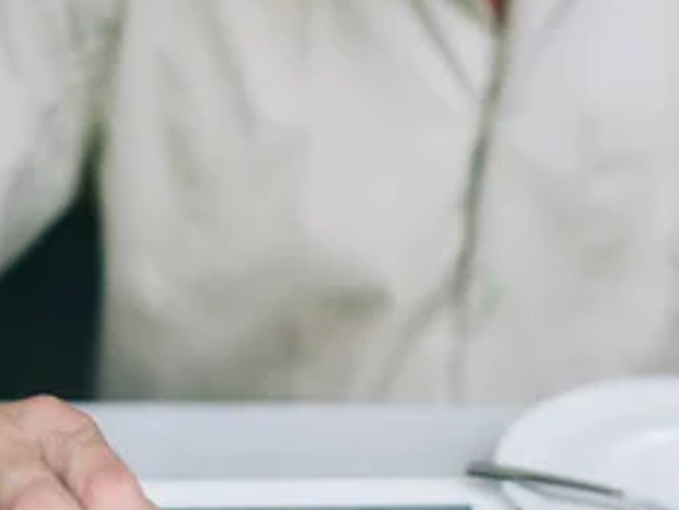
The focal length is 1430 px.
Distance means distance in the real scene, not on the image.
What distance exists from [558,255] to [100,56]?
310mm

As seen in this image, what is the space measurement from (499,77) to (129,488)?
0.51 meters

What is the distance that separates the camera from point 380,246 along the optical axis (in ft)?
2.91

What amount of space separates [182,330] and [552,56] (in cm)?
28

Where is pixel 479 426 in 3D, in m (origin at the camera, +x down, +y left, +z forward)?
(0.08, -0.07, 0.67)

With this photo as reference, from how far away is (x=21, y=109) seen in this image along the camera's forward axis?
82 cm

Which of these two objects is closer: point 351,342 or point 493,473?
point 493,473

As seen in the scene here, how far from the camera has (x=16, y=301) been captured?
0.85 meters

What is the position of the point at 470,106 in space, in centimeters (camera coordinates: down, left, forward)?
(-9, -8, 88)

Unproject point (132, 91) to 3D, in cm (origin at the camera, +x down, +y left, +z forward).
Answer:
(-10, 12, 85)

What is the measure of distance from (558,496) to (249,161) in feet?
1.24

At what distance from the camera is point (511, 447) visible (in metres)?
0.59

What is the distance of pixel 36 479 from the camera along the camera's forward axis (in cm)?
43

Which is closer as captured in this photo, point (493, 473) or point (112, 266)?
point (493, 473)

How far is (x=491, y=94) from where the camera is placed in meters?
0.88

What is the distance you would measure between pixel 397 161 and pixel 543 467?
0.33m

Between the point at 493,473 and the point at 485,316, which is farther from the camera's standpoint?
the point at 485,316

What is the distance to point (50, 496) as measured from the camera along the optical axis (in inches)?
16.5

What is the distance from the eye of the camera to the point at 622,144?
2.97 feet

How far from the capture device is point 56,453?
1.47 feet

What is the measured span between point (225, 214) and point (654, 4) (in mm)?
302
